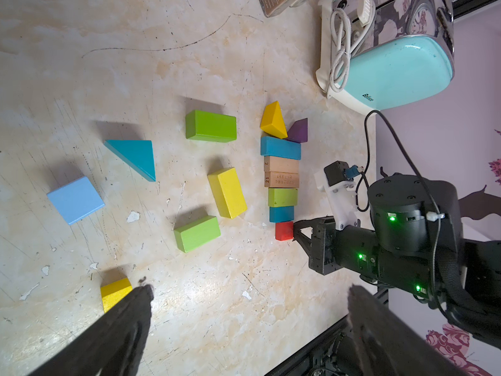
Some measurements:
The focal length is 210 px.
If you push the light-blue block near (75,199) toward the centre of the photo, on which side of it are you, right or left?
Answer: Left
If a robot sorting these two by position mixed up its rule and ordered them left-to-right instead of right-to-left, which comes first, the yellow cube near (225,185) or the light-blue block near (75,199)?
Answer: The light-blue block
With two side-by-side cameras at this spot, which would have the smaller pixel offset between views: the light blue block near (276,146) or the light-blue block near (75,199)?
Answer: The light blue block
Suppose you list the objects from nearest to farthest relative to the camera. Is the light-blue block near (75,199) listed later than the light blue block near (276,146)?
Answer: No
